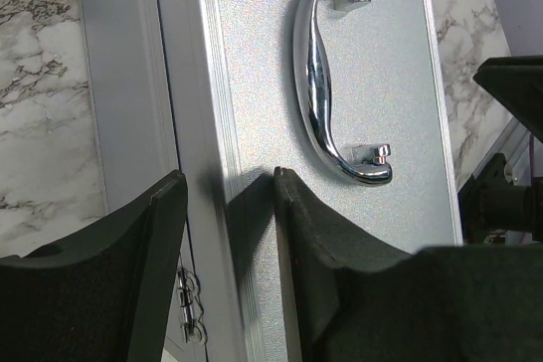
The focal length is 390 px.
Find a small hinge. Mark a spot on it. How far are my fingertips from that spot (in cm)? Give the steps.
Where the fingertips would meet: pixel (228, 178), depth ~ 14.9 cm
Small hinge: pixel (194, 330), depth ~ 15.8 cm
Ahead = object depth - fingertip depth = 15.8 - 14.9 = 0.9 cm
Right of the fingertips ~ -1.4 cm
Down from the fingertips ~ 6.4 cm
Distance = sqrt(ahead**2 + right**2 + down**2) = sqrt(0.9**2 + (-1.4)**2 + 6.4**2) = 6.6 cm
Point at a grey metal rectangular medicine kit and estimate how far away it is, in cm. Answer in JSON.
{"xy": [214, 70], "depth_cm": 13.8}
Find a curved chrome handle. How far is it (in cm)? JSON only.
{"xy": [368, 168], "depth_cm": 16.9}
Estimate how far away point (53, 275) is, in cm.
4.7
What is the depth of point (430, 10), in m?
0.216
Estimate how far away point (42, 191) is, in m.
0.242
